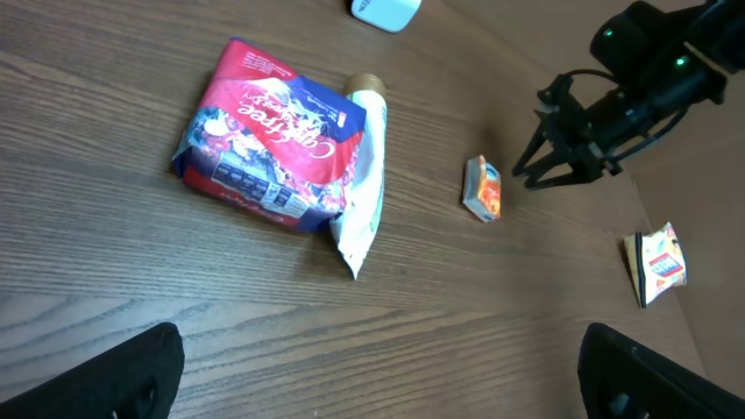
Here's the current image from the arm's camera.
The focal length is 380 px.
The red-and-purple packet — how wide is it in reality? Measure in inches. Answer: 5.1 in
